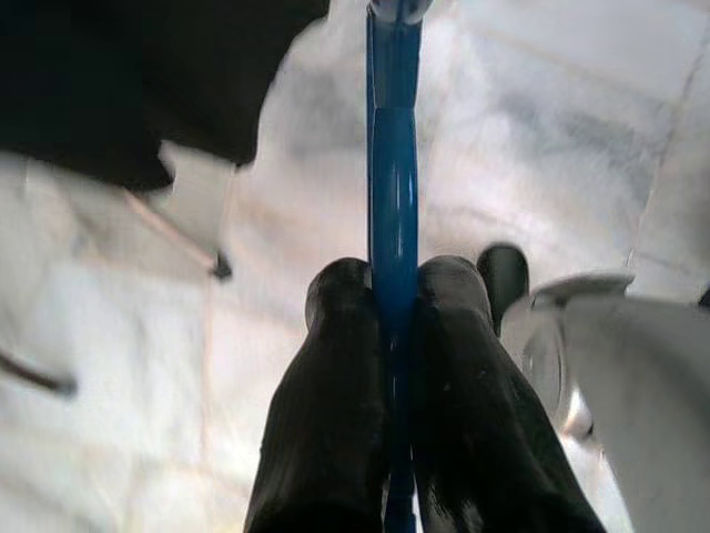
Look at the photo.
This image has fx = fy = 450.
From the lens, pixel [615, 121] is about 56.5 centimeters away.
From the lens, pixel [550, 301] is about 29.6 centimeters away.
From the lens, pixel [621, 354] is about 20.8 centimeters away.
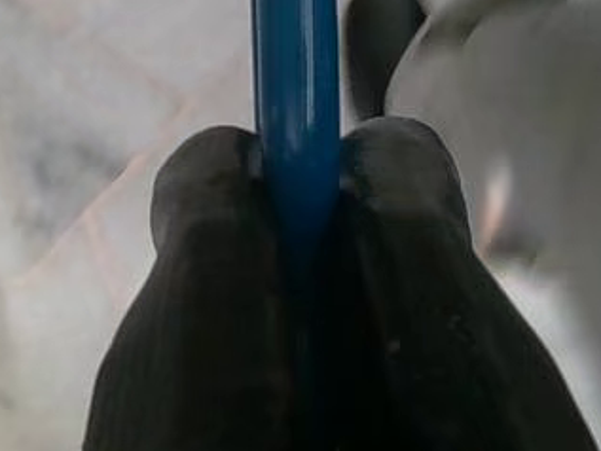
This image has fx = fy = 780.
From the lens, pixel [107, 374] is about 6.5 centimeters away.
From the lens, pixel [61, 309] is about 65.4 centimeters away.
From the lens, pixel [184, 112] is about 60.6 centimeters away.
